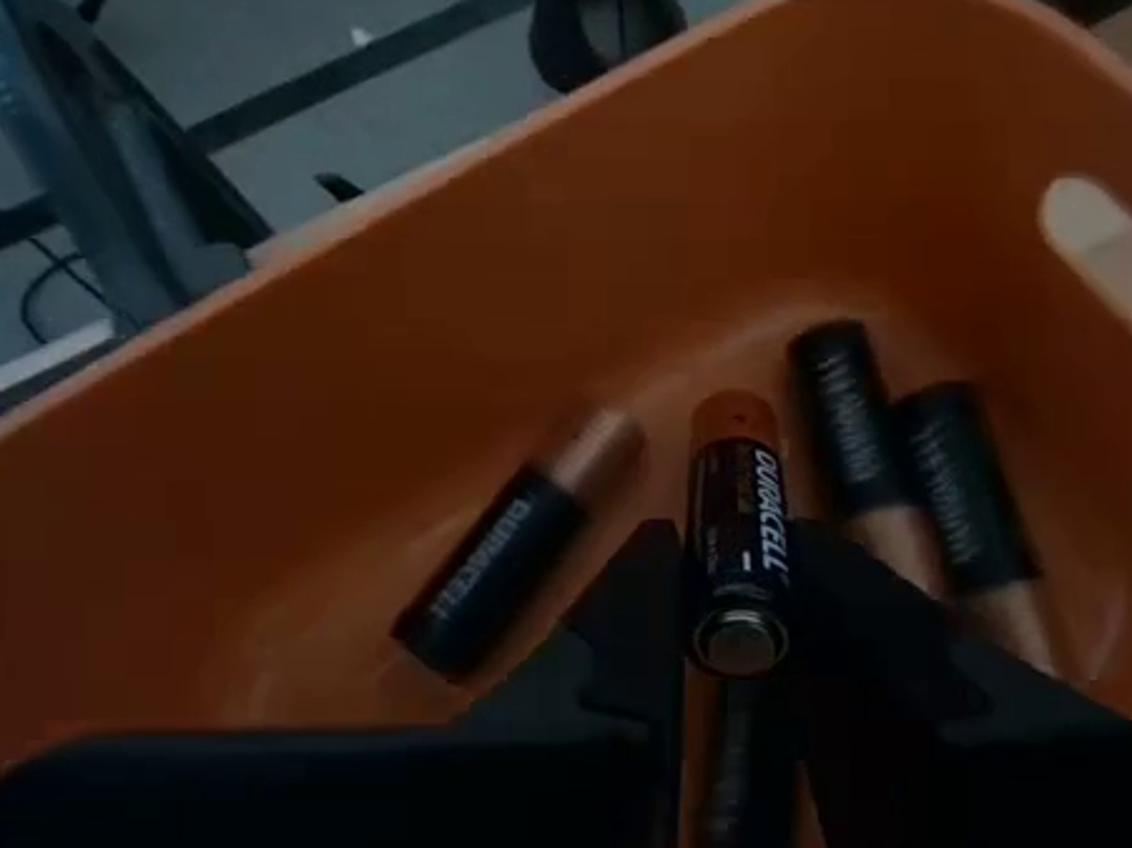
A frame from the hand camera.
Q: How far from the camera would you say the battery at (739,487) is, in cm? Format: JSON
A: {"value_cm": 11}
